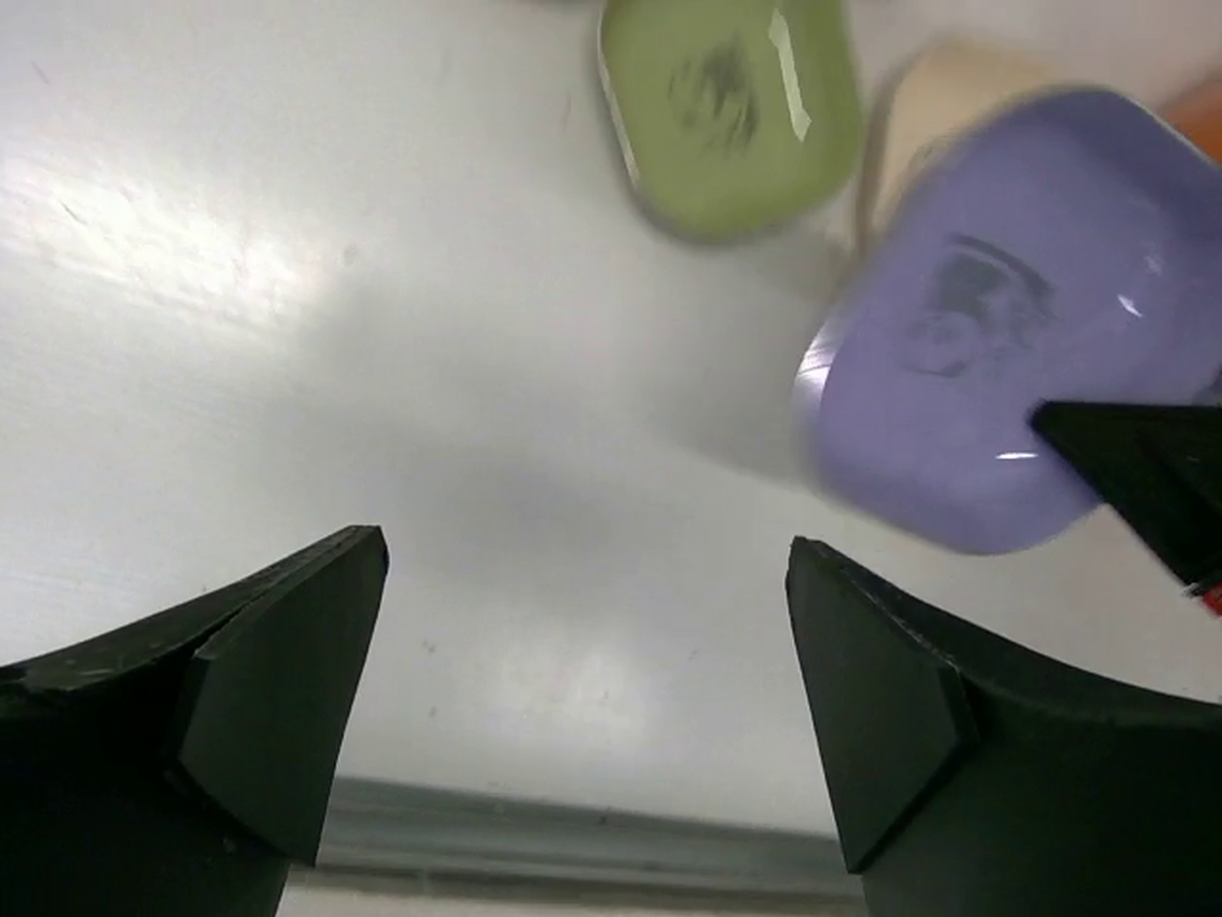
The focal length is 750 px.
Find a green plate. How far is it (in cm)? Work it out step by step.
Position in the image: (736, 106)
Opposite edges: (615, 120), (862, 120)
Span in the image = 862 − 615 = 247 px
True span ≈ 13.8 cm
Depth = focal length × true span ÷ span in the image = 750 × 13.8 ÷ 247 = 41.9 cm
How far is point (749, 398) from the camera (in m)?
0.457
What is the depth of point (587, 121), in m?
0.396
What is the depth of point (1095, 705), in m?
0.065
